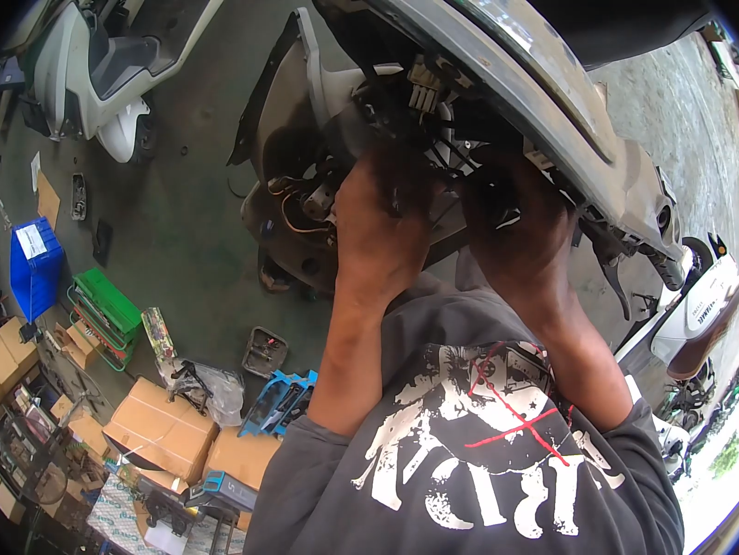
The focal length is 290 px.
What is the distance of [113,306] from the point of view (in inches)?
44.77

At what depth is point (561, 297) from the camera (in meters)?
0.19

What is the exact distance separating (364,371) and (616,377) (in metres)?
0.27

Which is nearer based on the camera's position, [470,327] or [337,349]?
[337,349]

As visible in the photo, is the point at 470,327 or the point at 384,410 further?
the point at 470,327

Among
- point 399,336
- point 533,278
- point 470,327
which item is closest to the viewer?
point 533,278

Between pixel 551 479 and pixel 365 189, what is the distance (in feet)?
0.89

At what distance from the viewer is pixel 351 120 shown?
0.25 metres

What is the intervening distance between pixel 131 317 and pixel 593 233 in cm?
181.1

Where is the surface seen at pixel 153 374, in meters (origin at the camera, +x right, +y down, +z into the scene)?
(-1.332, 0.587, 1.316)

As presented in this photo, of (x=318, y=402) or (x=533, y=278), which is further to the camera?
(x=318, y=402)

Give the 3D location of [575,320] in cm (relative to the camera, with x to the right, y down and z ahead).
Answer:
(17.4, 3.4, 19.4)

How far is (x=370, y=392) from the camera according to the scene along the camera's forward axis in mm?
289

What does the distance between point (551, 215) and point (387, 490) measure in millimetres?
234

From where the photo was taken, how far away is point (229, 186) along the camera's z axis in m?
1.10

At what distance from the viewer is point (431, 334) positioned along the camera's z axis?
0.39 metres

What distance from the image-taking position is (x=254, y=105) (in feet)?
1.19

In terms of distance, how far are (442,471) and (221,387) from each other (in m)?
1.38

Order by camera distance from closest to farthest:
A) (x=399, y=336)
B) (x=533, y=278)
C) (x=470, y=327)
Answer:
(x=533, y=278) < (x=470, y=327) < (x=399, y=336)

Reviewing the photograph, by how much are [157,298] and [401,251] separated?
159.8cm

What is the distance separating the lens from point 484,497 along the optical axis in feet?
0.51

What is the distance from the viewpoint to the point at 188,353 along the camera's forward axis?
133.4 centimetres

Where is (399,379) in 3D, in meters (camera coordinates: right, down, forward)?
(0.038, 0.129, 0.347)
